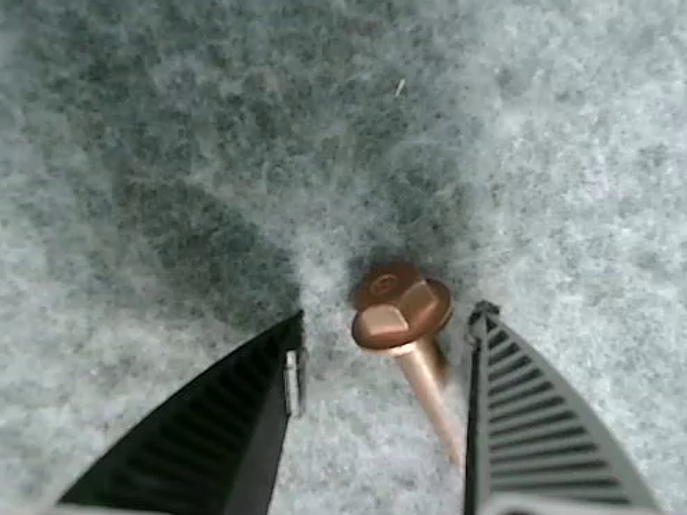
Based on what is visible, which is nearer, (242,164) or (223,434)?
(223,434)

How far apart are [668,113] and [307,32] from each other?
0.305ft

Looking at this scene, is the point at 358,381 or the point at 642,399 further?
the point at 642,399

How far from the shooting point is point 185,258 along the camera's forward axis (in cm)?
12.0

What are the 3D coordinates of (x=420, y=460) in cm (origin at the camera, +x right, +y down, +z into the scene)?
(1.8, 4.9, 15.1)

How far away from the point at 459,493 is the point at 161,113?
0.115m

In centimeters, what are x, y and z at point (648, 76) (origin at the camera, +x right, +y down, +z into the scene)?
(7.2, -4.3, 14.9)

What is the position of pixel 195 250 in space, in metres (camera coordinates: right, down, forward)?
(-0.029, -0.001, 0.120)

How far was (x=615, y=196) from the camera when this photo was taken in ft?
0.505

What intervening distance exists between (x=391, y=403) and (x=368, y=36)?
0.080 meters

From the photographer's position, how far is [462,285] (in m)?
0.144

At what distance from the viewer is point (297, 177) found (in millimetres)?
124

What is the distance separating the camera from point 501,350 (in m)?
0.117

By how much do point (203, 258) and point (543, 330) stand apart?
86 millimetres

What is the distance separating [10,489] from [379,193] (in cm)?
9.3

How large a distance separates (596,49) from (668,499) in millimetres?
131

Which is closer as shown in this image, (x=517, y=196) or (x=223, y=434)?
(x=223, y=434)

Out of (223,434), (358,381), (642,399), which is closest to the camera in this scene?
(223,434)

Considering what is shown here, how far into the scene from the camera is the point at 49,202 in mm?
109

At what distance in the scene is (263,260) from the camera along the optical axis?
125 millimetres

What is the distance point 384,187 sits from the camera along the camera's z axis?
13.1 centimetres

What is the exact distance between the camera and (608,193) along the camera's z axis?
0.153 m

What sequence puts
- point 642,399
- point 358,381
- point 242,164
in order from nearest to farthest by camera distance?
point 242,164
point 358,381
point 642,399
